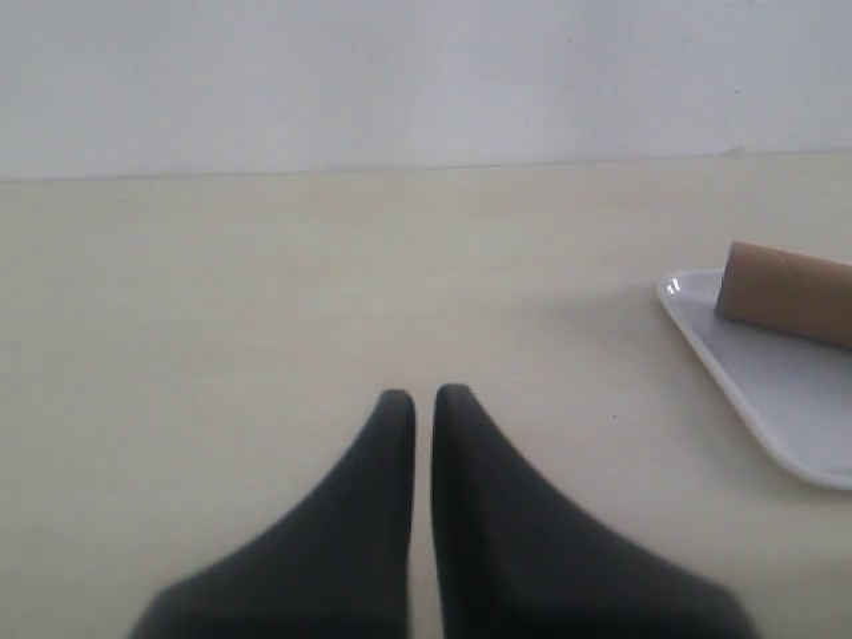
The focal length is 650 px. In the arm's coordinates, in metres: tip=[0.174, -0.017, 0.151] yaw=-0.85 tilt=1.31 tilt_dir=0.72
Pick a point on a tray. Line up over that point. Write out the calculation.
Tray: pixel (772, 386)
Spot straight below the gripper: below the image
Gap right in the image ≈ 0.202 m
Gap up in the image ≈ 0.203 m
Image right, in the arm's axes = (cos(yaw), sin(yaw)) = (cos(-0.85), sin(-0.85)) = (0.660, -0.751)
Image up, in the arm's axes = (-sin(yaw), cos(yaw)) = (0.751, 0.660)
Move = gap right × image right + gap up × image up = 0.202 × (0.660, -0.751) + 0.203 × (0.751, 0.660) = (0.286, -0.018) m
Goal = tip + move = (0.174, -0.017) + (0.286, -0.018) = (0.460, -0.035) m
Length of the move = √(0.286² + (-0.018)²) = 0.287 m
Lined up before the move (within 0.02 m)? 0.287 ≥ 0.02, so no
